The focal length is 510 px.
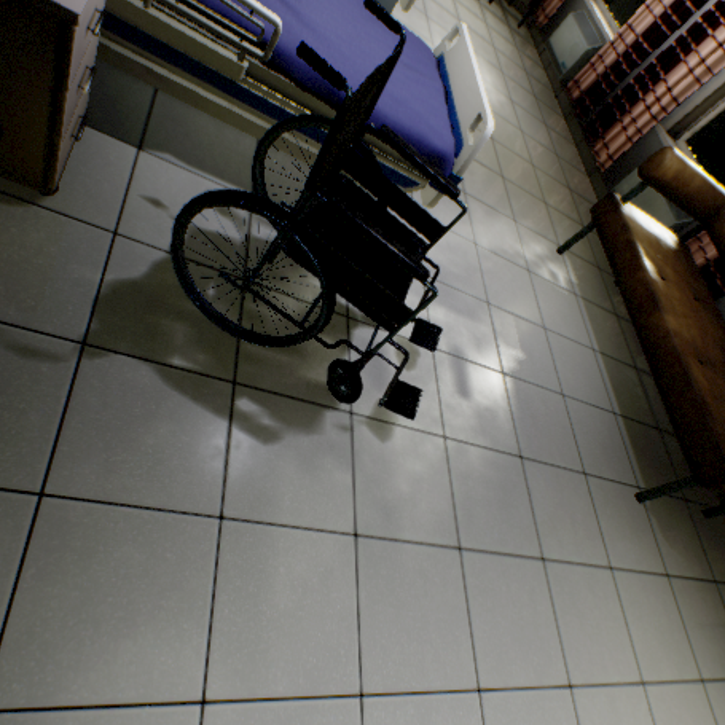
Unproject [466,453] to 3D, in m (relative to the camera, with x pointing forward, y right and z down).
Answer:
(2.35, 0.48, 0.43)

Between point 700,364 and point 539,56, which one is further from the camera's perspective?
point 539,56

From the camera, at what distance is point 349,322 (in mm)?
2356

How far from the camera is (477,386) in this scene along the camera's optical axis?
265cm

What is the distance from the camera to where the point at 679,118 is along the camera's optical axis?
471 cm

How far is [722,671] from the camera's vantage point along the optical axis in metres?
2.59

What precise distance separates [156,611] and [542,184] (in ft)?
14.7

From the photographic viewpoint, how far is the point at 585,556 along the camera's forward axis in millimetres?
2447

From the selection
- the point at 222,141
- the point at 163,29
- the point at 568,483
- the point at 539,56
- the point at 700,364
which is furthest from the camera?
the point at 539,56

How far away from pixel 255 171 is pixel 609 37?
5.25 meters

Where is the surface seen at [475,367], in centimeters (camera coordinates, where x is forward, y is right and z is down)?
(272, 60, 4)

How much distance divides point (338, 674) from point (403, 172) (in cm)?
203

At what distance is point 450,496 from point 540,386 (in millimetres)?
1141

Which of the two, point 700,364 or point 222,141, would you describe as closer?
point 222,141

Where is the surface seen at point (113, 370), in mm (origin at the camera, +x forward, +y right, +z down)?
(1630, -803, 31)

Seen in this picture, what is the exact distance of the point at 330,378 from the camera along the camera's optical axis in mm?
2046

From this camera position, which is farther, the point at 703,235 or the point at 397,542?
the point at 703,235

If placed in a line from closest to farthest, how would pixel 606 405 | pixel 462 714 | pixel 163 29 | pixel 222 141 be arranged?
pixel 462 714 < pixel 163 29 < pixel 222 141 < pixel 606 405

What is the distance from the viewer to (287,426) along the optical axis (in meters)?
1.89

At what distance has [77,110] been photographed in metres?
1.77

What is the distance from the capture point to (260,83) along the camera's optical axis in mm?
2045

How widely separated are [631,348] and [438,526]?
8.85 ft

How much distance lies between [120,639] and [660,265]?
3698mm
